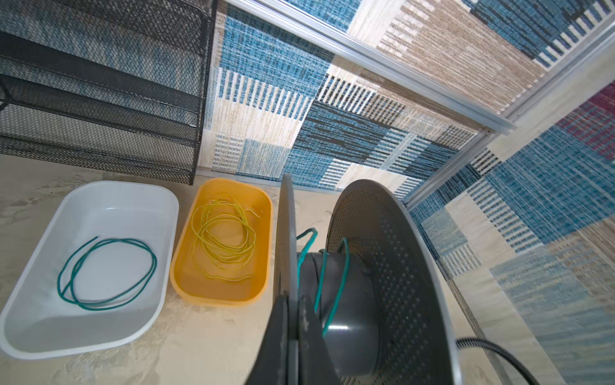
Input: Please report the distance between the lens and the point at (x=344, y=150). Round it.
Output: 25in
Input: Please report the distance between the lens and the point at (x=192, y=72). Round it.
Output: 17in
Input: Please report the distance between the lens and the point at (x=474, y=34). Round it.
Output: 18in
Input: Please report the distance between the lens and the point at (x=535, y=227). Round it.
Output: 22in
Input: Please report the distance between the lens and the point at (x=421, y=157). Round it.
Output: 28in
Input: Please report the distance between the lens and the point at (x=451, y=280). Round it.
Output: 28in
